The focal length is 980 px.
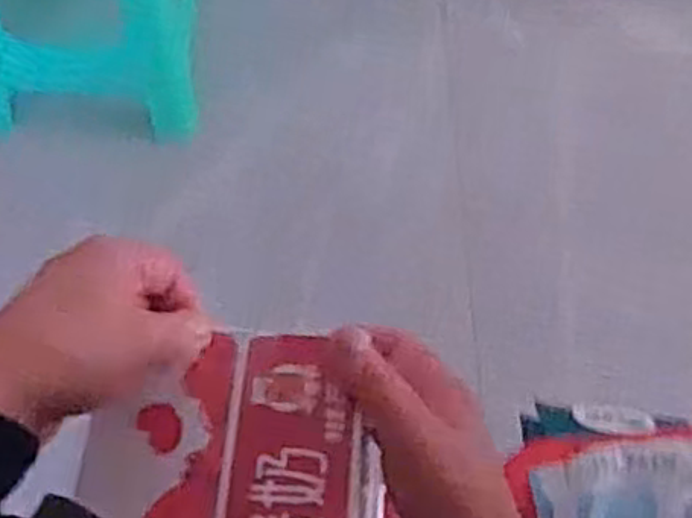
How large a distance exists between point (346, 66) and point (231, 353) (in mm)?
1353

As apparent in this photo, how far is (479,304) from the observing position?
1.555m

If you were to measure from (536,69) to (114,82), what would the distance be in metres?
0.721

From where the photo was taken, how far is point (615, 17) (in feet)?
6.020

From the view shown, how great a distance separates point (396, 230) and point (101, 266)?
3.927 feet

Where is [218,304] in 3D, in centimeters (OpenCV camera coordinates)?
(-20.4, 7.2, 159.2)

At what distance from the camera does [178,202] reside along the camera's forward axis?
5.283ft

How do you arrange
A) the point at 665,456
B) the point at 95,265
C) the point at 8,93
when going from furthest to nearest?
the point at 8,93 > the point at 665,456 > the point at 95,265

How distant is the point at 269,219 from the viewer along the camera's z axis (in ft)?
5.267

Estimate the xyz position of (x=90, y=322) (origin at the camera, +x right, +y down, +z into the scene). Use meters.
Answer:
(-0.098, 0.024, 0.383)

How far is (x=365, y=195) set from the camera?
1.587 m

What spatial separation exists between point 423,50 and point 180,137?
47.2 cm

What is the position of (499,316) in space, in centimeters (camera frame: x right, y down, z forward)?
(24.4, 9.1, 154.8)

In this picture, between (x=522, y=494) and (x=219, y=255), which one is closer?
(x=522, y=494)

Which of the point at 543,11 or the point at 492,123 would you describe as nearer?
the point at 492,123

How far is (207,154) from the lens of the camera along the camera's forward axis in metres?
1.614

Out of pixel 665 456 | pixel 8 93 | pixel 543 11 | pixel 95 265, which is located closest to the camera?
pixel 95 265

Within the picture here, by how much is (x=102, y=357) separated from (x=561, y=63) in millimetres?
1479

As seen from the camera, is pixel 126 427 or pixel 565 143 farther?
pixel 565 143

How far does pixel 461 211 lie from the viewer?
157.7 cm

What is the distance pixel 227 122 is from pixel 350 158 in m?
0.212

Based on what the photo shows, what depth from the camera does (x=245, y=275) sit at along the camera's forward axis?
62.91 inches

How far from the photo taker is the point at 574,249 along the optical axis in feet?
5.087
